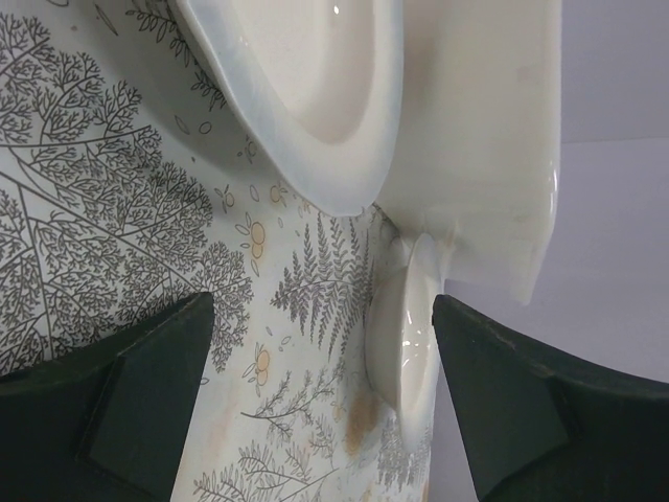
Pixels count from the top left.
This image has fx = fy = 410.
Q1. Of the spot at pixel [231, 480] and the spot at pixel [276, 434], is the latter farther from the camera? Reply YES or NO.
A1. YES

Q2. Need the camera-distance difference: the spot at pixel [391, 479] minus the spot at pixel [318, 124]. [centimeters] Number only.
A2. 21.9

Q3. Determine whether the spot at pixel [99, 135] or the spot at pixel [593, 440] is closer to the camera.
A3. spot at pixel [593, 440]

